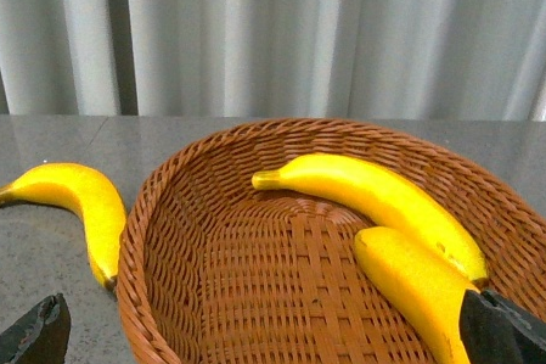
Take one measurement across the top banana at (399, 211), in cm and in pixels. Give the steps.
Physical size ≈ 15.9 cm
Endpoints: (287, 163), (477, 245)
Apparent size = √((477 - 287)² + (245 - 163)²) = 207 px
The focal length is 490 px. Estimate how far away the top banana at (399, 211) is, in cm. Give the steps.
Distance = focal length · physical size / apparent size = 490 · 15.9 / 207 = 37.6 cm
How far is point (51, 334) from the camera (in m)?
0.090
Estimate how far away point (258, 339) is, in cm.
28.8
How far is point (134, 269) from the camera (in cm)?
26.1
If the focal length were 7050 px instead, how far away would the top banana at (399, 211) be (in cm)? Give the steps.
Distance = focal length · physical size / apparent size = 7050 · 15.9 / 207 = 541.5 cm
